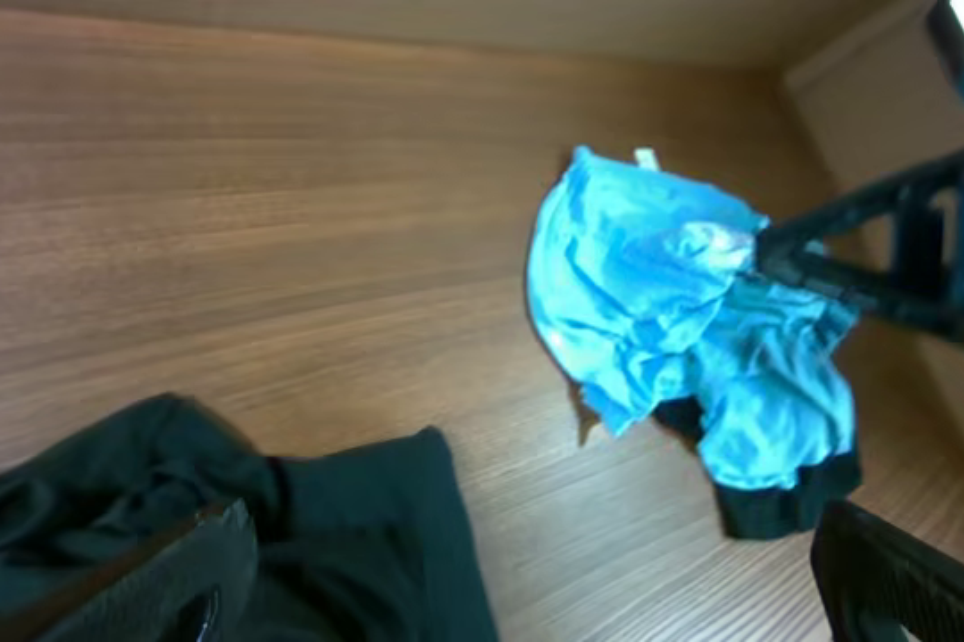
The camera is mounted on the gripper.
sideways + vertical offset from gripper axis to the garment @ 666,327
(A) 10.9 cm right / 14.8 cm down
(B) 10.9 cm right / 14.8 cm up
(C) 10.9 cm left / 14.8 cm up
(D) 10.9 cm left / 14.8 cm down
A
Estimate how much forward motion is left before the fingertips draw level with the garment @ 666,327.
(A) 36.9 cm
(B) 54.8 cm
A
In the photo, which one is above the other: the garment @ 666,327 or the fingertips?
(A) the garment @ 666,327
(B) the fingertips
A
